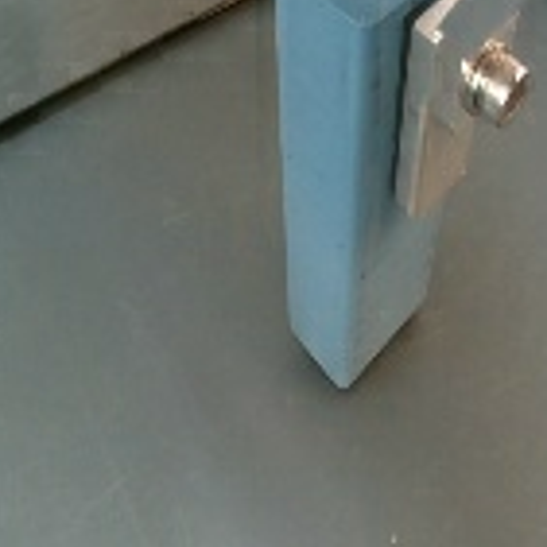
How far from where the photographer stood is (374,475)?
17.6 cm

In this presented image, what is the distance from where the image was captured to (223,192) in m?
0.24

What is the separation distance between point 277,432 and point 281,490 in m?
0.01

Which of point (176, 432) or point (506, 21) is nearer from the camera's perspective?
point (506, 21)

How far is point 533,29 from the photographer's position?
26.7cm

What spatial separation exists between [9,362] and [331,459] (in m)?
0.11

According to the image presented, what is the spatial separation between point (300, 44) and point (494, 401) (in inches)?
4.20

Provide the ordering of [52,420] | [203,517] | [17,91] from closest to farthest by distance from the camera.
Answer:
[203,517], [52,420], [17,91]

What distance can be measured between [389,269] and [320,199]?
31 mm

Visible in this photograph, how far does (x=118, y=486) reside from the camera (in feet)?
0.60

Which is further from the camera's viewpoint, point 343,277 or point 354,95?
point 343,277

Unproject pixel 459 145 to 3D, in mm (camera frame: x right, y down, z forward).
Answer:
(44, -23, 140)

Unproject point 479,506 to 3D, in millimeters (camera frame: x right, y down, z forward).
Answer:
(58, 50, 168)

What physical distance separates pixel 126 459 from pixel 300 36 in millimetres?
112

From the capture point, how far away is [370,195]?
139 millimetres

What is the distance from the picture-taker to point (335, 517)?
0.564 ft

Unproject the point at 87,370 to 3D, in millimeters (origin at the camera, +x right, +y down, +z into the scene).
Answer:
(-60, 23, 204)

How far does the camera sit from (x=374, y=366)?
0.19 m

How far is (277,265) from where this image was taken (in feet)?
0.71

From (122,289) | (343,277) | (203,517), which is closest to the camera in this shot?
(343,277)

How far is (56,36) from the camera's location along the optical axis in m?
0.26

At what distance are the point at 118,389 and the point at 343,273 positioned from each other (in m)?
0.09

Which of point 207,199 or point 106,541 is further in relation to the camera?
point 207,199
